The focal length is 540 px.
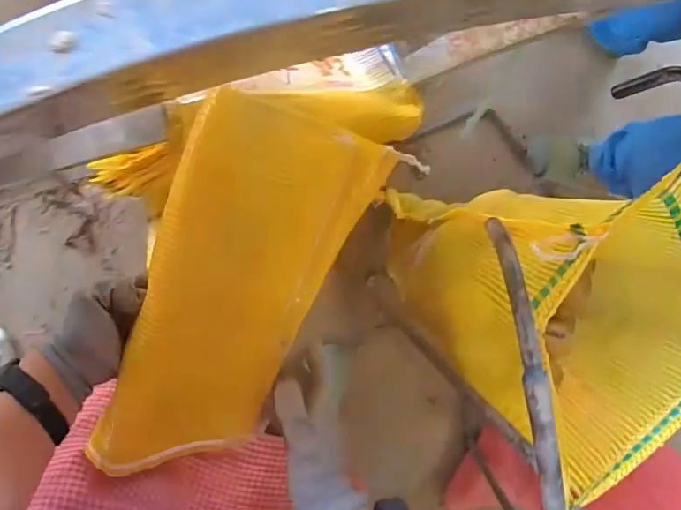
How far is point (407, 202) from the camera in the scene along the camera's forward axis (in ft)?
3.081

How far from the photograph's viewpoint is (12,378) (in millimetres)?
365

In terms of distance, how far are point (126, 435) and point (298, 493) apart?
0.161 m

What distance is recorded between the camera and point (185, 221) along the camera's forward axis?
39.4 cm

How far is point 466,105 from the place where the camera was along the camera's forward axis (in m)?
0.972

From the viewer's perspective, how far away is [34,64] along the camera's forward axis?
0.125 metres

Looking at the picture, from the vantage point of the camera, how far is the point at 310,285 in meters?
0.474

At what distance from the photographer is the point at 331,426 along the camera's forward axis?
47.7 cm

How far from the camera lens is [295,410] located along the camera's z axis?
43.4cm

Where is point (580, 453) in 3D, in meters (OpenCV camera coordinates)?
(0.210, 0.172, 0.415)

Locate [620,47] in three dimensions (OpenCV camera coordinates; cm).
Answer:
(54.3, -38.7, 88.0)

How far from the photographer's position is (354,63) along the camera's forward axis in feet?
2.317

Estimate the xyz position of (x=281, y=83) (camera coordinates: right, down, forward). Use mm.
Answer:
(-67, -197, 598)
